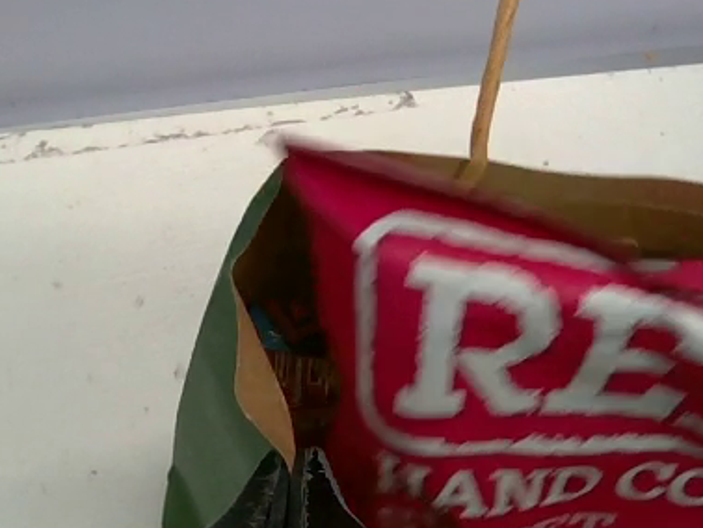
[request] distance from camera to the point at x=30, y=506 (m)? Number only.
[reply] 0.335
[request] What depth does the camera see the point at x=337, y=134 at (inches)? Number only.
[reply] 18.5
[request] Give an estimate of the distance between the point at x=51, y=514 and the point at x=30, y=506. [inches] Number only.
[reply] 0.4
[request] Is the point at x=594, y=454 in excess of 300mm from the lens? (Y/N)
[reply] N.
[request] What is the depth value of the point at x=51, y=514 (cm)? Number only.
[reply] 33.6
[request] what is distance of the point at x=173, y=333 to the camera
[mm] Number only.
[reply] 389
